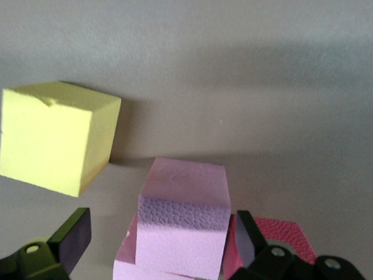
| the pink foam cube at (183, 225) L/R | right |
